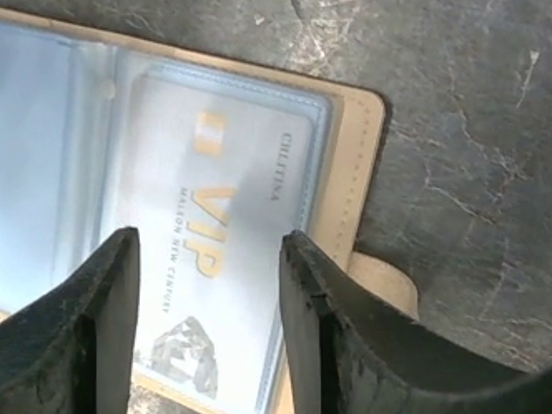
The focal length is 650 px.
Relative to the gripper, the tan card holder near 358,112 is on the right.
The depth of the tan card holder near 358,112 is 0.159m.
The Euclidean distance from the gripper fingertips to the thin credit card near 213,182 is 0.030m.
